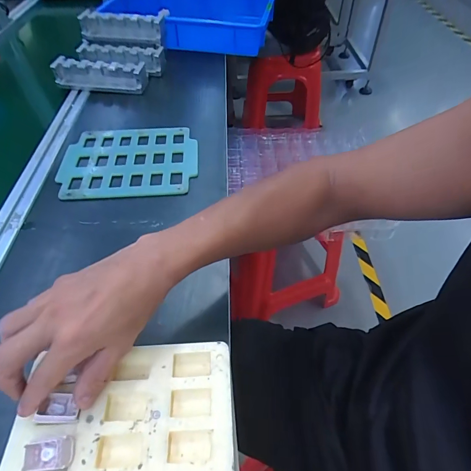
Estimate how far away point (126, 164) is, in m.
0.56
